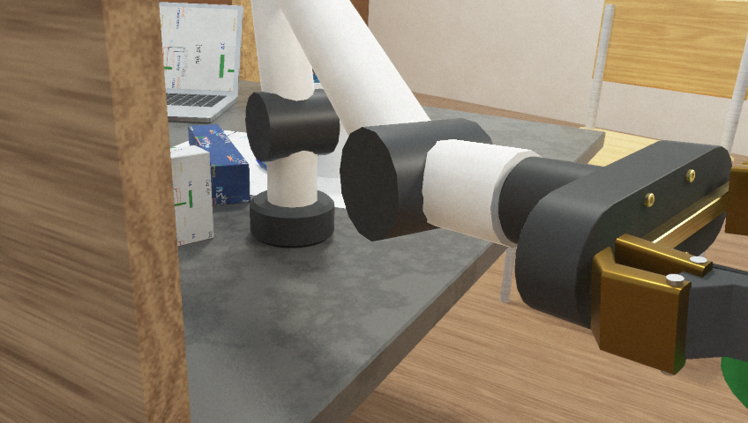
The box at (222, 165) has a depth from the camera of 0.644 metres.
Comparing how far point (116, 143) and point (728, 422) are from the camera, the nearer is point (116, 143).
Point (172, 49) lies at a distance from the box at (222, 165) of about 0.667 metres.
